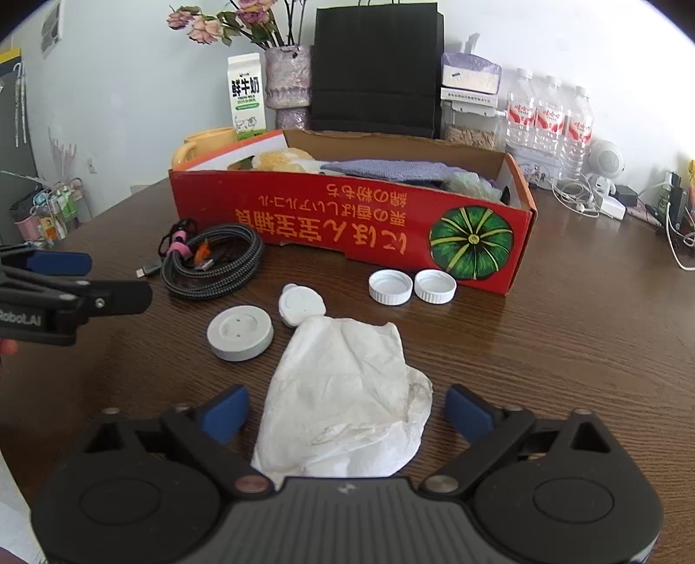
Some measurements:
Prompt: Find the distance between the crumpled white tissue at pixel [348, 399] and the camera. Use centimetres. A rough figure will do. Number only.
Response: 13

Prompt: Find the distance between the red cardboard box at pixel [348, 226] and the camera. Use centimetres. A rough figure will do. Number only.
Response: 24

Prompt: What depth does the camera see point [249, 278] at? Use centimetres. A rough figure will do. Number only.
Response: 24

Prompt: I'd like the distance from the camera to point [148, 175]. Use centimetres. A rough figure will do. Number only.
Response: 101

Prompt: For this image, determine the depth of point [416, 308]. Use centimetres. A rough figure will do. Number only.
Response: 22

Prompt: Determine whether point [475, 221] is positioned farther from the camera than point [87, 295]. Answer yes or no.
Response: Yes.

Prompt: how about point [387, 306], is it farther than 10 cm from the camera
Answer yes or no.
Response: Yes.

